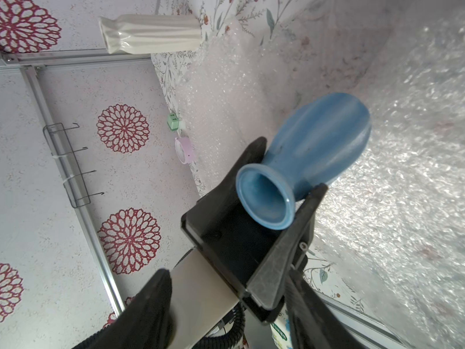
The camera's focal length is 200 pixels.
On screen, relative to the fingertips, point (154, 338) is lower.
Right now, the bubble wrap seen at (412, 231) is 0.232 meters from the gripper tips.
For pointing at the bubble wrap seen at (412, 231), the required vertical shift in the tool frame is down.
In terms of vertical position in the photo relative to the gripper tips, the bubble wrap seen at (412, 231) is further up.
